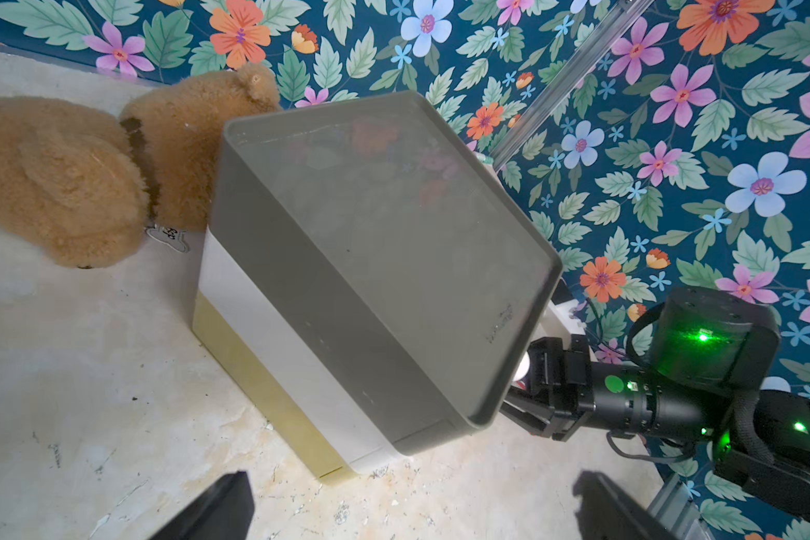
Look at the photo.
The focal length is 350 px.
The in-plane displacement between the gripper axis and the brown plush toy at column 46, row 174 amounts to 10 in to the left and 2 in up.
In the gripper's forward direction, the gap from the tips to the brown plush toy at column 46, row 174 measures 7 in.
